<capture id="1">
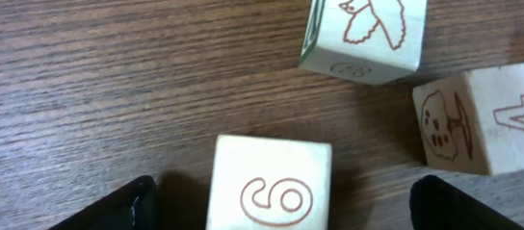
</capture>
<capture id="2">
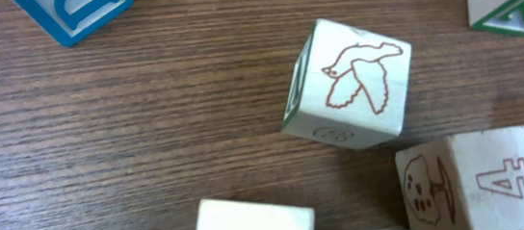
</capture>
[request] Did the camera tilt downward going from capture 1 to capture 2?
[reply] no
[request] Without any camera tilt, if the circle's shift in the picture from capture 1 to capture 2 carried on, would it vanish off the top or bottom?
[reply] bottom
